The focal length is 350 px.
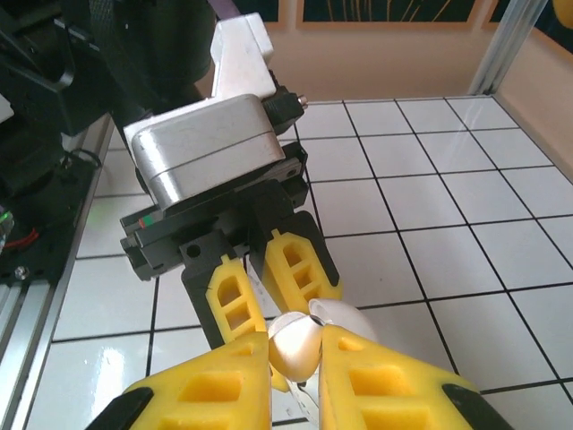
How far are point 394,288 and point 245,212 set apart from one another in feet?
0.960

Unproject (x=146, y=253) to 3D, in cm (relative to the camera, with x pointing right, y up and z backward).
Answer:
(-6.1, -1.5, -15.5)

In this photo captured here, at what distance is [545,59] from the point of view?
2.018 feet

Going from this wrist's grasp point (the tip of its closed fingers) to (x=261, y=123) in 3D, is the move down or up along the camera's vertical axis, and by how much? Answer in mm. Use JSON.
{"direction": "up", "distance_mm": 66}

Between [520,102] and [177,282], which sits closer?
[177,282]

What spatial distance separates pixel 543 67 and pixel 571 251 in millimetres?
365

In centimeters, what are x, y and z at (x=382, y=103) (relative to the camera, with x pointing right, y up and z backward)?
(17.9, 21.4, -65.4)

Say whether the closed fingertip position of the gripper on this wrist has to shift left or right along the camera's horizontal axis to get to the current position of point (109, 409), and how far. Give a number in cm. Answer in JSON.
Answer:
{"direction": "left", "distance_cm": 3.1}

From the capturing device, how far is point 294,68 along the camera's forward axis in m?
0.663

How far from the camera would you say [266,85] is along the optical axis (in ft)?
0.397

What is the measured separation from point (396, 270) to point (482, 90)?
0.542 meters

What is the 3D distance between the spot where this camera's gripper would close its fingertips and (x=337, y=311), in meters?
0.023

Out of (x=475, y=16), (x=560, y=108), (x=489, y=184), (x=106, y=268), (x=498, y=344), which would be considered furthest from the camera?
(x=475, y=16)

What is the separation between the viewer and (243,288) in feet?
0.477

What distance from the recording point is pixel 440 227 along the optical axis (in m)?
0.468

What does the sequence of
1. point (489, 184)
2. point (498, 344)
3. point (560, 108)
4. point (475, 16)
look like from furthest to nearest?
1. point (475, 16)
2. point (560, 108)
3. point (489, 184)
4. point (498, 344)

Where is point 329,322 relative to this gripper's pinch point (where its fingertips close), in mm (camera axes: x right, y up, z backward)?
(11, 3, -15)

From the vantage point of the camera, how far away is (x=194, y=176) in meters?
0.108

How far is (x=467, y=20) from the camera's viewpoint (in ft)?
2.114

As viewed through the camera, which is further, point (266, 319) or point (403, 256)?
point (403, 256)

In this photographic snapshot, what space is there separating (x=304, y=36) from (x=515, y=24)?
1.277ft

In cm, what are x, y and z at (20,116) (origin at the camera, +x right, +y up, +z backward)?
(-25.7, 9.9, -33.8)

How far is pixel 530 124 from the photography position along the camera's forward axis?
0.651 m

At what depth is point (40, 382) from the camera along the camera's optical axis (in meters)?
0.328

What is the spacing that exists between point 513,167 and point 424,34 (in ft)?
0.981

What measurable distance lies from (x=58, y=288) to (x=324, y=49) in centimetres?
56.6
